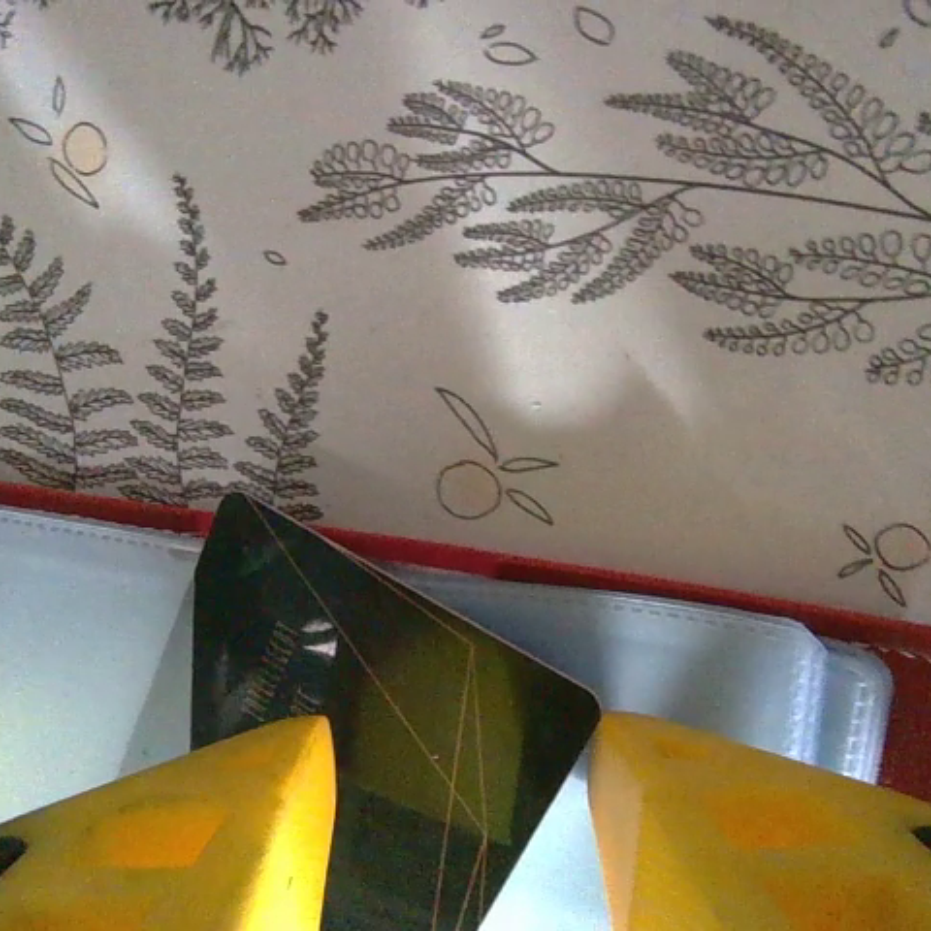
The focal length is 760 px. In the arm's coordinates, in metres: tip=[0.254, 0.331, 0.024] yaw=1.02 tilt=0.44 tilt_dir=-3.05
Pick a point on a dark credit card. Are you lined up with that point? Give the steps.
Dark credit card: at (381, 670)
Where the gripper would land: (463, 753)
Gap right in the picture: about -0.009 m
Gap up in the picture: about 0.011 m
Picture right, in the arm's axes = (cos(yaw), sin(yaw)) = (cos(1.02), sin(1.02)) = (0.523, 0.852)
Picture up, in the arm's axes = (-sin(yaw), cos(yaw)) = (-0.852, 0.523)
Move = gap right * picture right + gap up * picture up = -0.009 * (0.523, 0.852) + 0.011 * (-0.852, 0.523) = (-0.014, -0.002) m
New position = tip + move = (0.254, 0.331) + (-0.014, -0.002) = (0.240, 0.329) m
Distance to move = sqrt((-0.014)^2 + (-0.002)^2) = 0.014 m
Lined up (within 0.02 m)? 0.014 < 0.02, so yes
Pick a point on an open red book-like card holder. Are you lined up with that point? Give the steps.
Open red book-like card holder: at (22, 660)
Where the gripper would land: (463, 753)
Gap right in the picture: about -0.068 m
Gap up in the picture: about 0.006 m
Picture right, in the arm's axes = (cos(yaw), sin(yaw)) = (cos(1.02), sin(1.02)) = (0.523, 0.852)
Picture up, in the arm's axes = (-sin(yaw), cos(yaw)) = (-0.852, 0.523)
Move = gap right * picture right + gap up * picture up = -0.068 * (0.523, 0.852) + 0.006 * (-0.852, 0.523) = (-0.041, -0.055) m
New position = tip + move = (0.254, 0.331) + (-0.041, -0.055) = (0.213, 0.276) m
Distance to move = sqrt((-0.041)^2 + (-0.055)^2) = 0.069 m
Lined up (within 0.02 m)? 0.069 >= 0.02, so no
